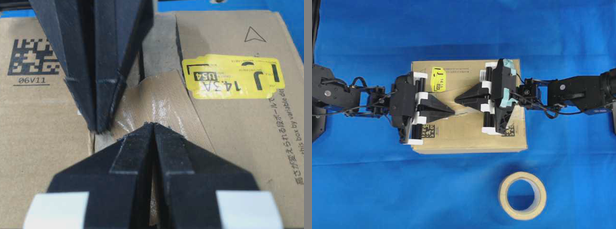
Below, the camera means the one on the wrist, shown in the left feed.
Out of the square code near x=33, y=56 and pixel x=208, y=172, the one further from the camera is the square code near x=33, y=56.
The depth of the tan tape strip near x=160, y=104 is 18.0 centimeters.
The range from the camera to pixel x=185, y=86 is 18.8 centimeters.
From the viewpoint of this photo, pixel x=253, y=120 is 18.2 centimeters away.
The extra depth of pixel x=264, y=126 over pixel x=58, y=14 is 3.5 centimeters.
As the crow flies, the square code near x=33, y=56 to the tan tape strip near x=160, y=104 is 9.0 centimeters.
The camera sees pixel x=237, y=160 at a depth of 16.7 centimeters.
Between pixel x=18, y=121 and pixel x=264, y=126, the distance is 13.7 centimeters.
